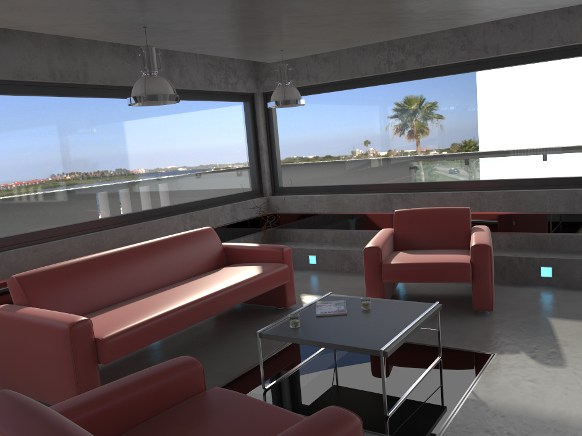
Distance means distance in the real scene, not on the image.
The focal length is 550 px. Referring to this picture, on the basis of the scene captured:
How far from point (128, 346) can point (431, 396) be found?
6.82 feet

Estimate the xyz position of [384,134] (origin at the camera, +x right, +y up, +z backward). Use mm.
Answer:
(1208, 1072, -7064)

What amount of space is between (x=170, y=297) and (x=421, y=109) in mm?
3950

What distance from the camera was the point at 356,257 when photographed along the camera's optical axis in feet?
22.7

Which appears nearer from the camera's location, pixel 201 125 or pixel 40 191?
pixel 40 191

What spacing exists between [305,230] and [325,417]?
5.75m

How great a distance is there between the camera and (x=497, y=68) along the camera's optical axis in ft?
20.2

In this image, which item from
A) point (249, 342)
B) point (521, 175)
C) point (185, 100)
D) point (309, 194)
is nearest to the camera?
point (249, 342)

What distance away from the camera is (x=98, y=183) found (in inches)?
228

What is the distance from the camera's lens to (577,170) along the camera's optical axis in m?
5.89

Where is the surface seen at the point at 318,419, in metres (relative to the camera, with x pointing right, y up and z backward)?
(0.10, -0.74, -2.01)

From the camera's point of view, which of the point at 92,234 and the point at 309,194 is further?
the point at 309,194

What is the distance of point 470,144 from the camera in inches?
255

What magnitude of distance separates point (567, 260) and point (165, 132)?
4674 mm

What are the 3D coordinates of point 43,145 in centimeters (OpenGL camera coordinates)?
(-237, 69, -529)

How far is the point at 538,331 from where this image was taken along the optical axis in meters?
4.47

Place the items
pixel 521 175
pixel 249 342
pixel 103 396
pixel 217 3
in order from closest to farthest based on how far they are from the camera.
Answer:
pixel 103 396 → pixel 217 3 → pixel 249 342 → pixel 521 175

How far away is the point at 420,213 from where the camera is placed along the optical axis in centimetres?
585

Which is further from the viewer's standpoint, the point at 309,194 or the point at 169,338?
the point at 309,194

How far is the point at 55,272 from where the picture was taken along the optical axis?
4382 millimetres

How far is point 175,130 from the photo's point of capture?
6.71 meters

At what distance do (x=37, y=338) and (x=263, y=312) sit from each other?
7.90ft

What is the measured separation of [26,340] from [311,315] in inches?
79.1
